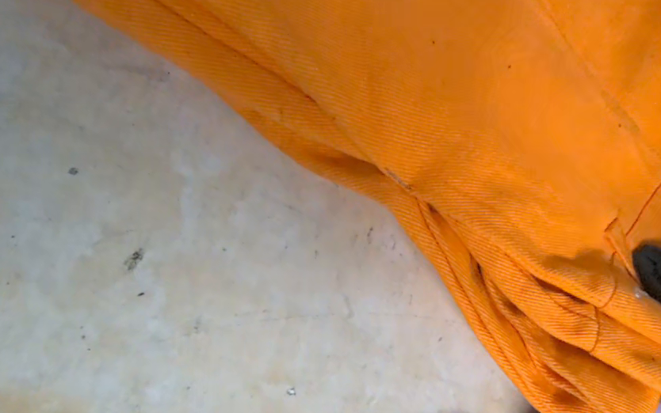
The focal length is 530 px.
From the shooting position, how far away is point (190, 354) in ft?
0.691

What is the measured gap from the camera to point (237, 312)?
217mm

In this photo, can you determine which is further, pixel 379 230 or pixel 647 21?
pixel 647 21

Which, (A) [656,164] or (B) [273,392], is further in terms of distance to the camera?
(A) [656,164]

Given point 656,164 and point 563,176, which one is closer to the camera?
point 563,176

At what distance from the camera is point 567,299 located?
0.196 meters

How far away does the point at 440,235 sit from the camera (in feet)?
0.714

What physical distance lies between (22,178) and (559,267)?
191 millimetres

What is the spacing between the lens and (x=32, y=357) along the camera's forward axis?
20.2 cm

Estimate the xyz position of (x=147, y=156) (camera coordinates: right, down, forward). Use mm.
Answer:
(-63, -15, 227)

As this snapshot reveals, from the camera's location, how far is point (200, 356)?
0.692 feet

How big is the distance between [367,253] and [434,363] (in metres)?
0.054

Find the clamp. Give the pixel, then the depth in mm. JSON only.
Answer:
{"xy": [655, 293], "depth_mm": 213}

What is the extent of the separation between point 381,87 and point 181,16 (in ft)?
0.231

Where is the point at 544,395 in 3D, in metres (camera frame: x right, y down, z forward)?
(0.090, 0.076, 0.206)

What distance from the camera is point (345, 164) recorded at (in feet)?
0.737

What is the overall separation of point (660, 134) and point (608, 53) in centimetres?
4.7

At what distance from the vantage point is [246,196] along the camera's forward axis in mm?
230
